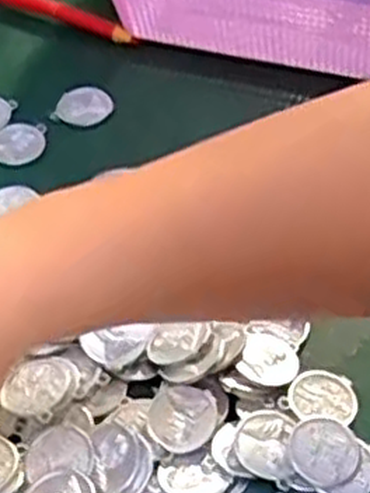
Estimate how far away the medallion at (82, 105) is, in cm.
47.5
